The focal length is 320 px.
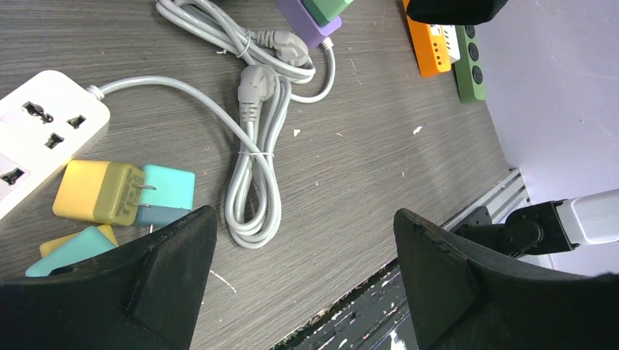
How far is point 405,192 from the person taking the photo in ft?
1.483

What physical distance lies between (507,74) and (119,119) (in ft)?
2.327

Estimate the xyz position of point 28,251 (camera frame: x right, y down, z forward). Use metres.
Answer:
(-0.188, 0.050, 0.208)

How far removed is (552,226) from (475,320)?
1.324 feet

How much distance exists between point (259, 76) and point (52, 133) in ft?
0.530

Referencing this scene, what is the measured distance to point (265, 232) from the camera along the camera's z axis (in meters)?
0.280

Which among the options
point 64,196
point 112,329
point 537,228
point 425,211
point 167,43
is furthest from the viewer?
point 425,211

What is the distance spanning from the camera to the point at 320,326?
32.9 centimetres

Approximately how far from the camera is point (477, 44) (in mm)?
669

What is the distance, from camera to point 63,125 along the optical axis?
20.8cm

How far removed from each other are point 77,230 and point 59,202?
30 millimetres

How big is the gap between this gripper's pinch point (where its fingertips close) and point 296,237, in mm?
188

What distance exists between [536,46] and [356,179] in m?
0.499

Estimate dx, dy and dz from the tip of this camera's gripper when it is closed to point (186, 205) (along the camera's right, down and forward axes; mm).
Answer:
(-94, 5, 98)

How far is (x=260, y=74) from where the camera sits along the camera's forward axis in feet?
0.951

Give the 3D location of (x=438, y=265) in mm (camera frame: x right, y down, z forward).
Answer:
(40, 28, 98)

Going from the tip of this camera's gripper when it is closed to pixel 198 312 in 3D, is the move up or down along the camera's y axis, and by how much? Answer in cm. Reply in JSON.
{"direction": "down", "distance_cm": 3.7}

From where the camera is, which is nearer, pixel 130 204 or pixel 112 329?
pixel 112 329

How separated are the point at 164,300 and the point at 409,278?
8.9 cm

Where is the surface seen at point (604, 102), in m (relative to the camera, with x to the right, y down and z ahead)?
(0.529, -0.134, 0.560)

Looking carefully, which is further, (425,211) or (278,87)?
(425,211)

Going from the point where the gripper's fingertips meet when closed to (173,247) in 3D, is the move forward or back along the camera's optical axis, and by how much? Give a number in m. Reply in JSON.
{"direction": "back", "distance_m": 0.048}

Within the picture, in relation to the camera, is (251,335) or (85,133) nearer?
(85,133)

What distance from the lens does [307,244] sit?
1.109 feet

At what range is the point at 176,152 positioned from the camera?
0.277 meters

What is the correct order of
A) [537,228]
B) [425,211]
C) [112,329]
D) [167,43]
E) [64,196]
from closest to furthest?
[112,329]
[64,196]
[167,43]
[537,228]
[425,211]

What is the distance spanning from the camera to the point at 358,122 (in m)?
0.422
